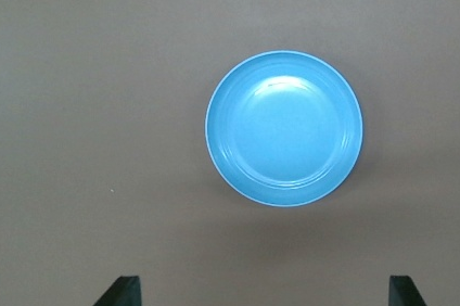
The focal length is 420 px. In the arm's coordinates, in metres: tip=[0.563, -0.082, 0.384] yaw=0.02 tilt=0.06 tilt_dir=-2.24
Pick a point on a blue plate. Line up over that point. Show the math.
Blue plate: pixel (284, 129)
Where the gripper would land: (296, 134)
Gap right in the picture ≈ -0.016 m
Gap up in the picture ≈ 0.006 m
Picture right, in the arm's axes = (cos(yaw), sin(yaw)) = (cos(0.02), sin(0.02)) = (1.000, 0.020)
Picture up, in the arm's axes = (-sin(yaw), cos(yaw)) = (-0.020, 1.000)
Move = gap right × picture right + gap up × picture up = -0.016 × (1.000, 0.020) + 0.006 × (-0.020, 1.000) = (-0.016, 0.006) m
Target = tip + move = (0.563, -0.082) + (-0.016, 0.006) = (0.547, -0.076) m
Distance to move = √((-0.016)² + 0.006²) = 0.017 m
Lined up before moving (within 0.02 m)? 0.017 < 0.02, so yes
